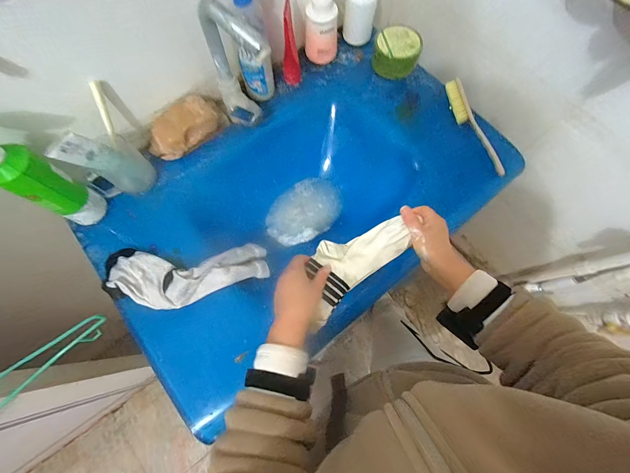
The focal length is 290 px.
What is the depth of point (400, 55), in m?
0.613
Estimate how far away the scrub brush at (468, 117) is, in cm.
59.5
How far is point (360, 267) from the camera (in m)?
0.473
